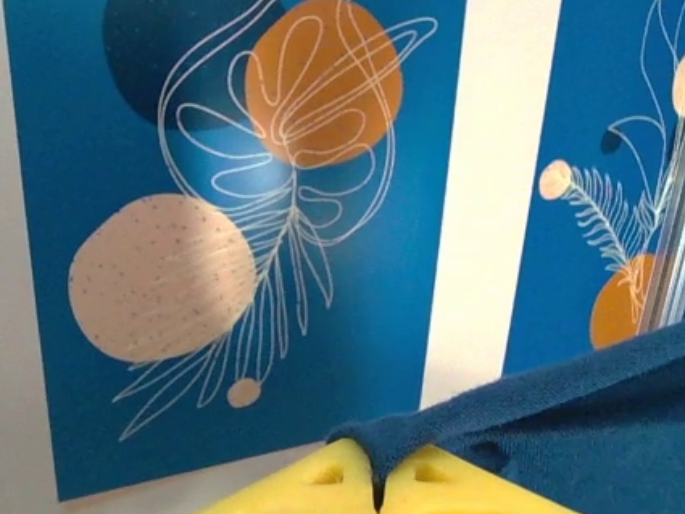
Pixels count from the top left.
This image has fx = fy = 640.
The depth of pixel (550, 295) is 32.6 in.
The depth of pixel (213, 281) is 24.7 in.
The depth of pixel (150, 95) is 21.4 in.
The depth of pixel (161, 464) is 26.7 in.
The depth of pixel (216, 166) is 23.2 in.
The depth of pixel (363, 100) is 24.5 in.
